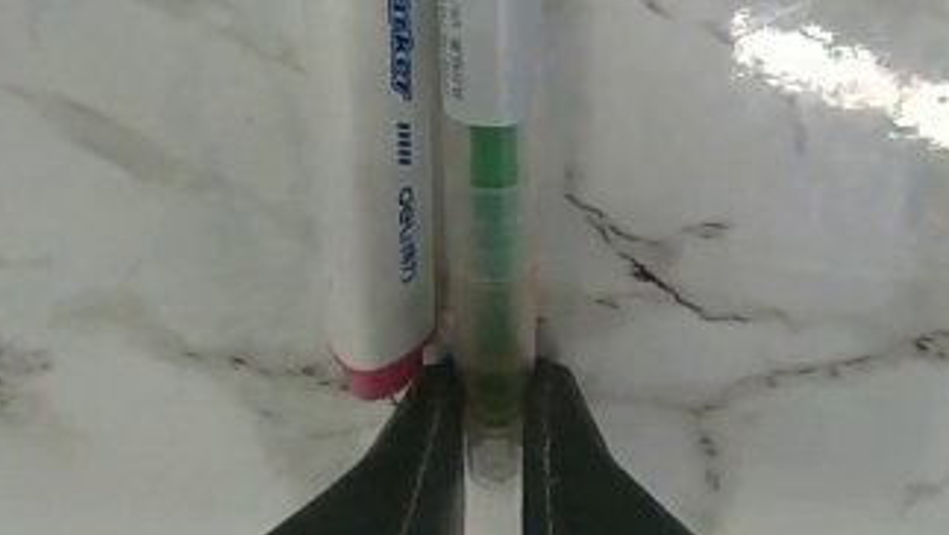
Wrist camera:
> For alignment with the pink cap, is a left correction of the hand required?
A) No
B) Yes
B)
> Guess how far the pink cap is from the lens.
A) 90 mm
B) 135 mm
B)
